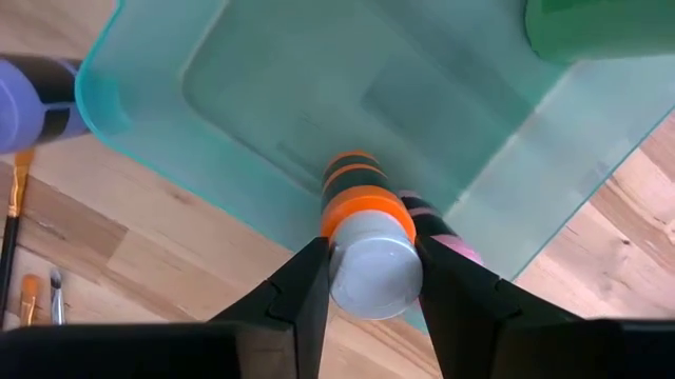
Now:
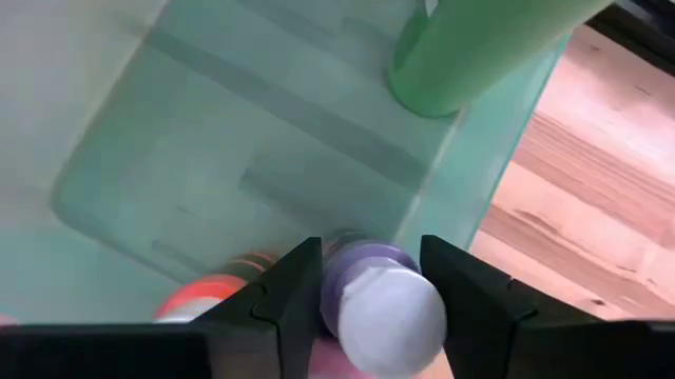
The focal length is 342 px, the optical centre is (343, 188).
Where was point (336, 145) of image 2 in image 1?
[456, 75]
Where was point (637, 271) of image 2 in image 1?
[667, 223]
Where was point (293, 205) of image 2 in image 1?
[405, 127]
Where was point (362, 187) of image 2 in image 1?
[468, 120]
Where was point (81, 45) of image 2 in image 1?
out of view
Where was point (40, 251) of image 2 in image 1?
[175, 137]
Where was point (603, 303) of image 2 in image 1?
[629, 243]
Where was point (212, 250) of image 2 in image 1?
[327, 157]
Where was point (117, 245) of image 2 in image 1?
[244, 141]
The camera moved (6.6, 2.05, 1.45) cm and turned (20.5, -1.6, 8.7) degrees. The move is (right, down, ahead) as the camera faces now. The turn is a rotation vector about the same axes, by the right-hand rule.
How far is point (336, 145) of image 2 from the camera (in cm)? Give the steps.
Match in image 1: (456, 75)
Lens distortion: small
Corrected for the turn = (456, 75) rotated by (-20.5, 1.6, -8.7) degrees = (451, 185)
Disparity in x = 451 - 336 = 115 px
Pixels from centre = 451 - 343 = 108 px
Depth = (focal length × move right - pixels from centre × move ahead) / disparity = (342 × 6.6 - 108 × 1.45) / 115 = (2257.2 - 156.6) / 115 = 2100.6 / 115 = 18.3 cm
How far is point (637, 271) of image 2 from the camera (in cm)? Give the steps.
Match in image 1: (667, 223)
Lens distortion: small
Corrected for the turn = (667, 223) rotated by (-20.5, 1.6, -8.7) degrees = (725, 301)
Disparity in x = 725 - 637 = 88 px
Pixels from centre = 725 - 343 = 382 px
Depth = (focal length × move right - pixels from centre × move ahead) / disparity = (342 × 6.6 - 382 × 1.45) / 88 = (2257.2 - 553.9) / 88 = 1703.3 / 88 = 19.4 cm
